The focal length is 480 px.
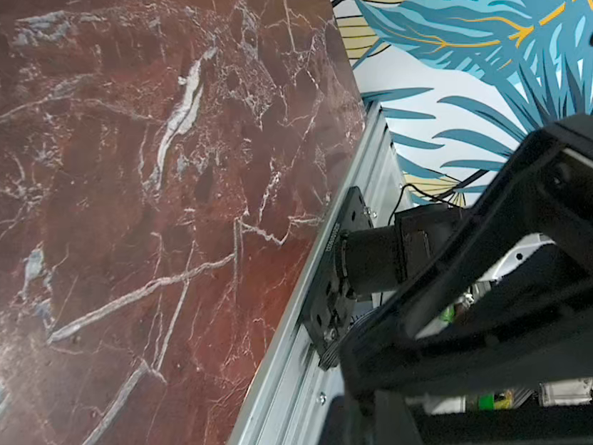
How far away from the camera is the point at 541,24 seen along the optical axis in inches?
23.62

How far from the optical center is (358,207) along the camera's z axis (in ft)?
1.910

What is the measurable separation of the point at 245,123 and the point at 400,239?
18.6cm

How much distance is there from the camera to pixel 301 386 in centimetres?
43.6

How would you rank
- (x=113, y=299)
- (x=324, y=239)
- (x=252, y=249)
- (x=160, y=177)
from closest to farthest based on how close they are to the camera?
(x=113, y=299), (x=160, y=177), (x=252, y=249), (x=324, y=239)

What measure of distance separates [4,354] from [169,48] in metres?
0.193

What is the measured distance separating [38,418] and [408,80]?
61.9 centimetres

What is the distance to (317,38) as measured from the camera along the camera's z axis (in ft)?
1.842

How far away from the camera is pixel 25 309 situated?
23.8cm

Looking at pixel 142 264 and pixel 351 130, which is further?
pixel 351 130

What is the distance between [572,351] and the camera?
8.5 cm

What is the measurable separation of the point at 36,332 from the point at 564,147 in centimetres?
23.0

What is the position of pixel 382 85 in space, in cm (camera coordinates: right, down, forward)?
(13.8, -20.5, 73.1)

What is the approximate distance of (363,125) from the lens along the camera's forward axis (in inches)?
26.66

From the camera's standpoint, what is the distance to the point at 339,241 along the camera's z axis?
523 mm

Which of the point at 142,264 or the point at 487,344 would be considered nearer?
the point at 487,344

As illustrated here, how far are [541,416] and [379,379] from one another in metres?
0.035

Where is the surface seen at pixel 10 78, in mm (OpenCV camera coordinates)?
(-130, -64, 235)

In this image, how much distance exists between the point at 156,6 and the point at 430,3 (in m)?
0.449

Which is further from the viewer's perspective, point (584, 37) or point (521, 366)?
point (584, 37)

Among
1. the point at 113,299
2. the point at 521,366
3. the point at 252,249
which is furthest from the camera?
the point at 252,249

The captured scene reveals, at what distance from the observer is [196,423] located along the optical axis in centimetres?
32.6

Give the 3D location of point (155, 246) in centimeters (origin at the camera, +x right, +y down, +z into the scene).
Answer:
(-8.1, 1.1, 30.6)
